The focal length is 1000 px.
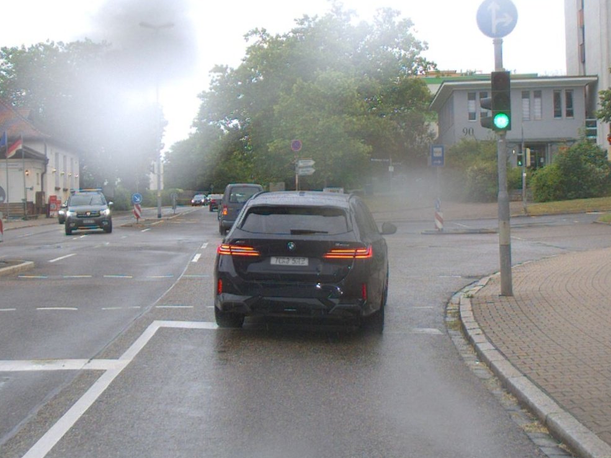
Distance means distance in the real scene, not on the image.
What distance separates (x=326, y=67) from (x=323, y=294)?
213ft

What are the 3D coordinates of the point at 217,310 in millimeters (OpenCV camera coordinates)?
(-886, 776, 10085)

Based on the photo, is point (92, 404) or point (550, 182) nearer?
point (92, 404)

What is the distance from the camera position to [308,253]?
10079 mm

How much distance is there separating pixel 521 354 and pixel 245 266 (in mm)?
2860

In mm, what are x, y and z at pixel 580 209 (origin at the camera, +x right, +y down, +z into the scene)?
(13673, -945, 50073)

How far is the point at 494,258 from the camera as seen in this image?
23.0 meters

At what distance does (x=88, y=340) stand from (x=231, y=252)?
167cm

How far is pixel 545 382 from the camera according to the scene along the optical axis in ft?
25.8

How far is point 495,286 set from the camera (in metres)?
16.2

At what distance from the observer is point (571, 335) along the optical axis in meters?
10.1

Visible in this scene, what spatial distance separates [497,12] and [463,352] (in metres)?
6.26

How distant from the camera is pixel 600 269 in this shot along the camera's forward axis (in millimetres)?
17379

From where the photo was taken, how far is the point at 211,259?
1011 cm

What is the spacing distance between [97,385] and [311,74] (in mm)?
67852

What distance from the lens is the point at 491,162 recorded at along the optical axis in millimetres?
62896

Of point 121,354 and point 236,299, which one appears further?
point 236,299

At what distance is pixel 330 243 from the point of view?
1006 cm

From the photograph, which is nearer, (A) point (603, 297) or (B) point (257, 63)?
(A) point (603, 297)

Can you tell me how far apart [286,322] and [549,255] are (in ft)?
45.4

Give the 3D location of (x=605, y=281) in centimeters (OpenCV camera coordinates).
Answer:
(450, 75, 1514)

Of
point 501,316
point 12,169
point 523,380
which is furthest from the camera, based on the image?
point 12,169

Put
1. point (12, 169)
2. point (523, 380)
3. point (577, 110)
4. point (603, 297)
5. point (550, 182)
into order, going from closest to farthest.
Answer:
point (523, 380)
point (603, 297)
point (550, 182)
point (12, 169)
point (577, 110)
